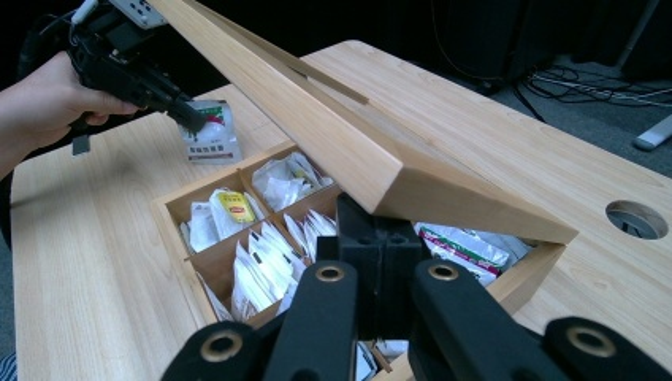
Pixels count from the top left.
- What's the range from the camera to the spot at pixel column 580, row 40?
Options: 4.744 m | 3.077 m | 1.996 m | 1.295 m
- 1.996 m
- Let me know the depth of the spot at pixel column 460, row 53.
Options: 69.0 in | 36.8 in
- 69.0 in
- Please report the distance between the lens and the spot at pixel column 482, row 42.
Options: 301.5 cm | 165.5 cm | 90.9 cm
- 165.5 cm
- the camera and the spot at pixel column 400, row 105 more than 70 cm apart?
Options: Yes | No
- No
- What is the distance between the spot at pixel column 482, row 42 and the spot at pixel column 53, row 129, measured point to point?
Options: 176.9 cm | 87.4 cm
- 176.9 cm
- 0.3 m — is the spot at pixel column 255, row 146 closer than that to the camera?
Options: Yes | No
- No
